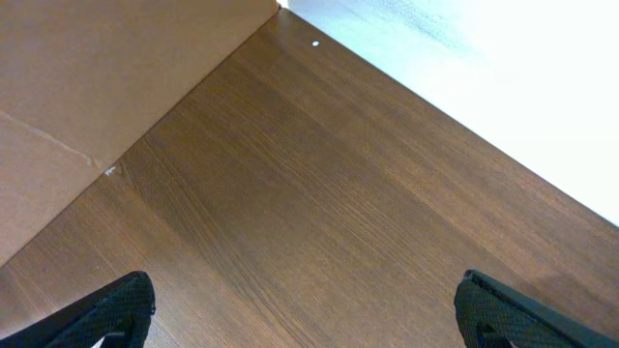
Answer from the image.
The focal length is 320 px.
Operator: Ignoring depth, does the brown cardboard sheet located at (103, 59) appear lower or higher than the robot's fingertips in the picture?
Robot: Higher
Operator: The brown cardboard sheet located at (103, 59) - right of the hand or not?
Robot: No
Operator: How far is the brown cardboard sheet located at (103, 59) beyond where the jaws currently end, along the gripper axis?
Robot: About 0.345 m
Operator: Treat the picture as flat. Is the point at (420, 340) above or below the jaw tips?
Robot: Below
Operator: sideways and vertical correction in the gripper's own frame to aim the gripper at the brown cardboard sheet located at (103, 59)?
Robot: Left 0.261 m, up 0.031 m
